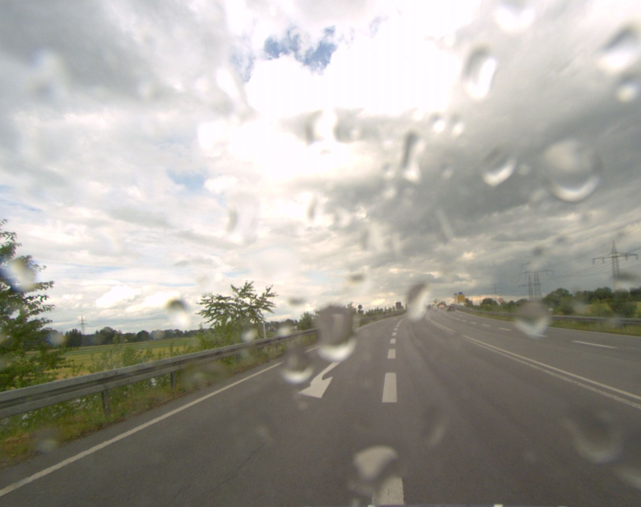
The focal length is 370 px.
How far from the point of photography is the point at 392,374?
29.8 feet

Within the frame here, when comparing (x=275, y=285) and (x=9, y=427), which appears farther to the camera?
(x=275, y=285)

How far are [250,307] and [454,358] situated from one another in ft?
73.0

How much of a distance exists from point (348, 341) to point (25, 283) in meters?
13.7

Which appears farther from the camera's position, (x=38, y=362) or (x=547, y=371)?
(x=38, y=362)

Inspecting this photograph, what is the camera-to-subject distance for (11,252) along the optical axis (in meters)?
12.1

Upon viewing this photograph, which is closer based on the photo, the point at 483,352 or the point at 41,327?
the point at 41,327

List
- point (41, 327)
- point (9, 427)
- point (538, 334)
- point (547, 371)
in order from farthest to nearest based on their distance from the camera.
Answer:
point (538, 334) → point (41, 327) → point (547, 371) → point (9, 427)

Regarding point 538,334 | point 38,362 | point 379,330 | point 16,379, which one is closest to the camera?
point 16,379

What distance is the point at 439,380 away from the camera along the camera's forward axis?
318 inches

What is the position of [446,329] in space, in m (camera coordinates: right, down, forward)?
(9.80, 5.69, 27.00)

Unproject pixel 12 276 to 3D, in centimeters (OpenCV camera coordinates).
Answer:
(-982, 91, 1381)

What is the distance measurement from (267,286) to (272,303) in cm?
250

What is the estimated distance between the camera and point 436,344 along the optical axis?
54.3ft

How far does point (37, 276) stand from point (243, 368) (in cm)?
654

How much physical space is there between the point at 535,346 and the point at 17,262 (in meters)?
18.0

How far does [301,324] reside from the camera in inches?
2041

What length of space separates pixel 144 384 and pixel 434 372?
21.6 ft

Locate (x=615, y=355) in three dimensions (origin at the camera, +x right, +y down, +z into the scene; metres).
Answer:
(9.27, 3.08, 10.18)

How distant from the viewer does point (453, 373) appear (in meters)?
8.76

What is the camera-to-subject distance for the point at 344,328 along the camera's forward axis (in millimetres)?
31580

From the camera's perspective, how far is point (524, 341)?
52.1 feet

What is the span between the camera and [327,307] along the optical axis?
63226 millimetres
